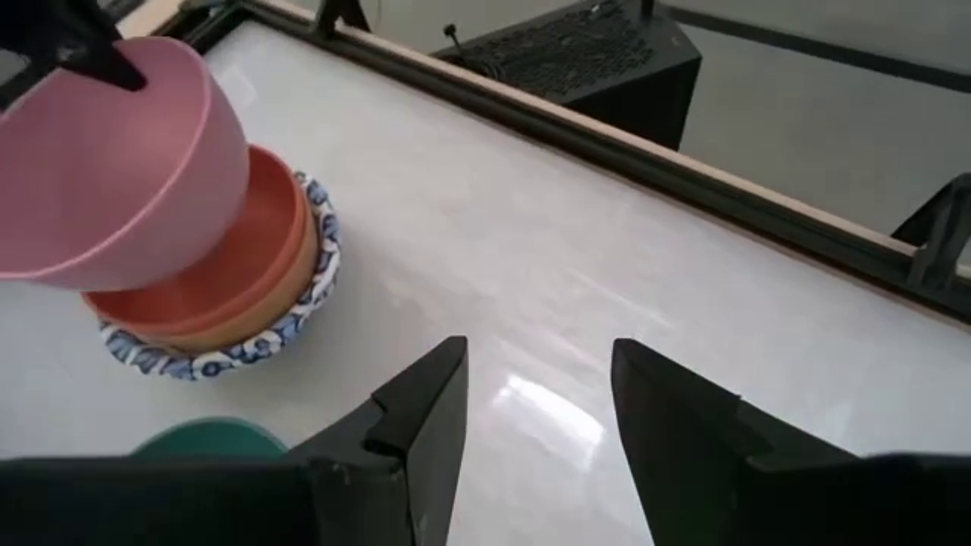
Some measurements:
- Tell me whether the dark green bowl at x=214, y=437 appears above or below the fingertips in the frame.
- Below.
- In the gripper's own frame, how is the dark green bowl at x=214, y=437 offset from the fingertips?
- Left by 19.3 cm, down by 15.7 cm, forward by 16.8 cm.
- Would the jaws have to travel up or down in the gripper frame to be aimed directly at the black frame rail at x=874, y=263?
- Down.
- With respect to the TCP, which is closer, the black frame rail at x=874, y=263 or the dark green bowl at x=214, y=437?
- The dark green bowl.
